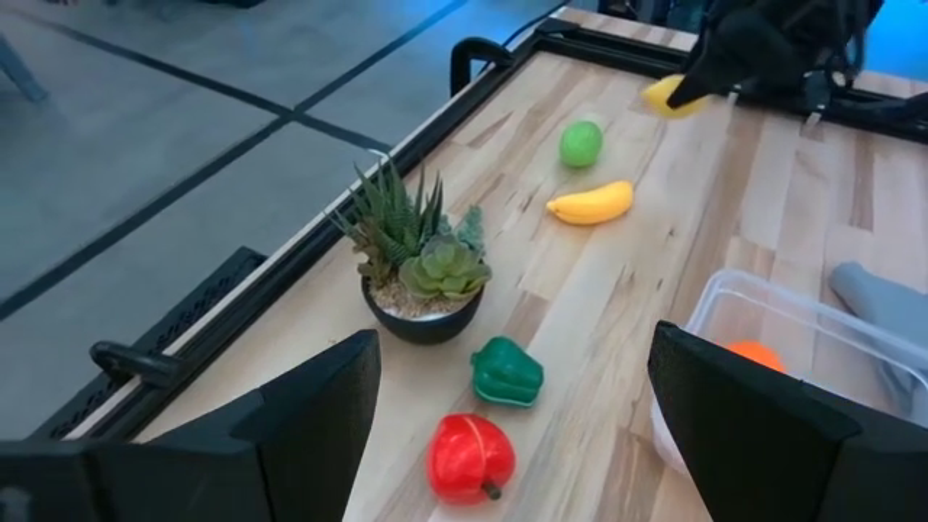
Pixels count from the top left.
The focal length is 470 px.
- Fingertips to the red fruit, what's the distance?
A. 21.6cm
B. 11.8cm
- A.
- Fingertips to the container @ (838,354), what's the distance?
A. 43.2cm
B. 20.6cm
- A.
